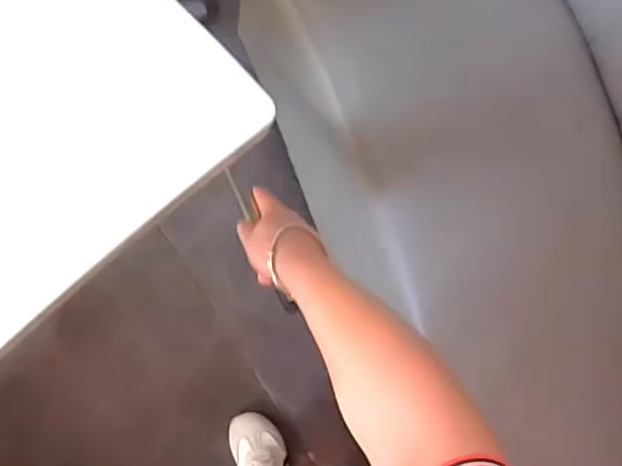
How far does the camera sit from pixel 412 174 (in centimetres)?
64.9

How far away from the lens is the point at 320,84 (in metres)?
0.672

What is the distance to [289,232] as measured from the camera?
19.44 inches

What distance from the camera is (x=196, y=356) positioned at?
3.354ft
